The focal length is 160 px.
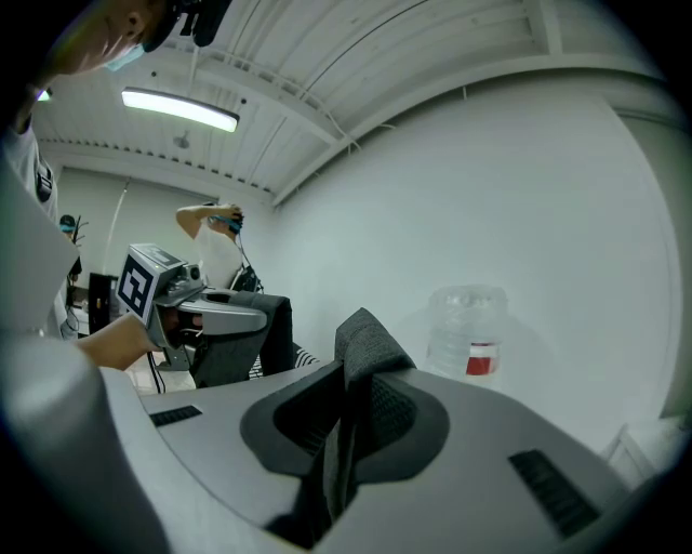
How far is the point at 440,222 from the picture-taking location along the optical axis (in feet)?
2.501

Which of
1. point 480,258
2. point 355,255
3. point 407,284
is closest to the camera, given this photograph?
point 480,258

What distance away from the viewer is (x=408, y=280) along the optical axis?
0.854 m

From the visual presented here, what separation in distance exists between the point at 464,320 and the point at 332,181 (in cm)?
177.3

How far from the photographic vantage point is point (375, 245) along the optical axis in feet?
3.484

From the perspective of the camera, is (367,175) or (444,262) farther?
(367,175)

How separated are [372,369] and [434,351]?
514mm

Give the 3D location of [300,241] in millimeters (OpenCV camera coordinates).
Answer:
(-586, -435, 1875)

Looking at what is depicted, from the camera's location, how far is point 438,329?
480 millimetres

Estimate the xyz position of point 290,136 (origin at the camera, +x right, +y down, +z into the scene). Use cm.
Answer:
(-69.0, -165.8, 150.0)

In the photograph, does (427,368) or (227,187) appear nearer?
(427,368)

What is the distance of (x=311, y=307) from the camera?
1455mm

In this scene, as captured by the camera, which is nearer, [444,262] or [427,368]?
[427,368]

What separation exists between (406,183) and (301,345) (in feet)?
5.326

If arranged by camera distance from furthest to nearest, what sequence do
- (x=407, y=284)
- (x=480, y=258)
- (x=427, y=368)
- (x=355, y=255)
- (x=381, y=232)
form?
(x=355, y=255), (x=381, y=232), (x=407, y=284), (x=480, y=258), (x=427, y=368)

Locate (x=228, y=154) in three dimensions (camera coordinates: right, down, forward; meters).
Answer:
(-1.723, -1.775, 1.681)

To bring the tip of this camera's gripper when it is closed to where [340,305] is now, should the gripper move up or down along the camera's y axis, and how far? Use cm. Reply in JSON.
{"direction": "down", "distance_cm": 15.1}

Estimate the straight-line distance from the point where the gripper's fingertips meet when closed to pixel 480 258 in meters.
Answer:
0.781

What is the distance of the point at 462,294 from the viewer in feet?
1.449

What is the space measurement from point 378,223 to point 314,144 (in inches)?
58.10

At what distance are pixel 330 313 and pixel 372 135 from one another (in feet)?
5.627

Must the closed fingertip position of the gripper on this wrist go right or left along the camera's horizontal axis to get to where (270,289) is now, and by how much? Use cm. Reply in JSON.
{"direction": "left", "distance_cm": 115.5}

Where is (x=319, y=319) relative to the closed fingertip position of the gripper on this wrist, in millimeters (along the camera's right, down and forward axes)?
(-245, 298, 1242)

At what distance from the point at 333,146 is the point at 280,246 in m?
1.534

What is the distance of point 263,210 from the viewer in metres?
2.726

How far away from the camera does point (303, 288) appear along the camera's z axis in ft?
5.316

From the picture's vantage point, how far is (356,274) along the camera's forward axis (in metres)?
1.139
